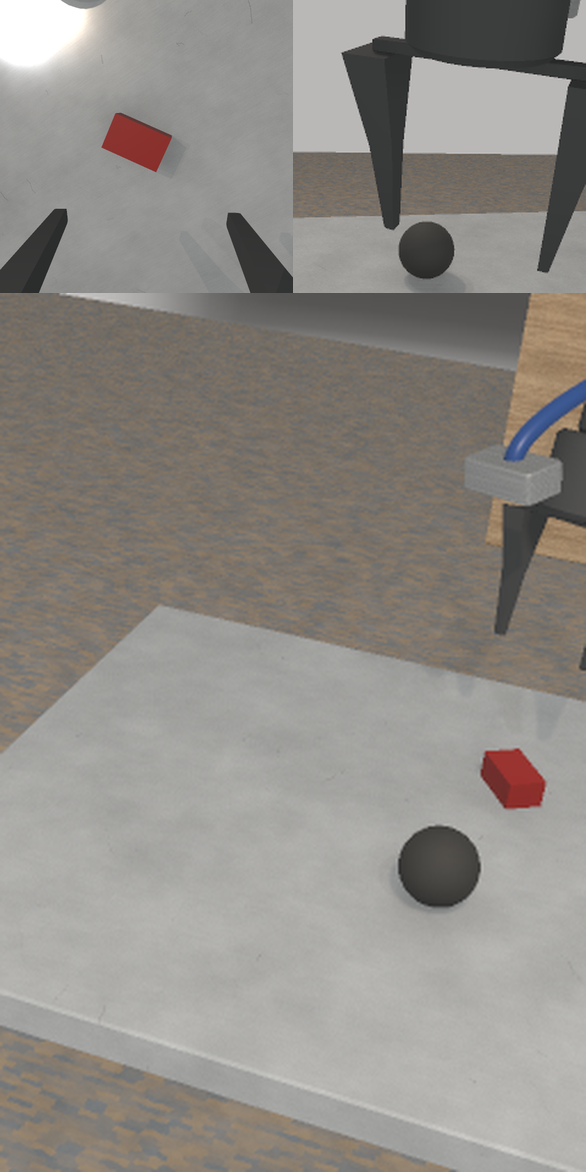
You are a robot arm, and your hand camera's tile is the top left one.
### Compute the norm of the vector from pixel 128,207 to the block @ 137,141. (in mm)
71

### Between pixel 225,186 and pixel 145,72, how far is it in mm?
125

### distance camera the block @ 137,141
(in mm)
226

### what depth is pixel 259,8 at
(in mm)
224

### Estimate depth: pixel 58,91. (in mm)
251

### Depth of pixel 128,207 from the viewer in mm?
260

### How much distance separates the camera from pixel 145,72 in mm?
241

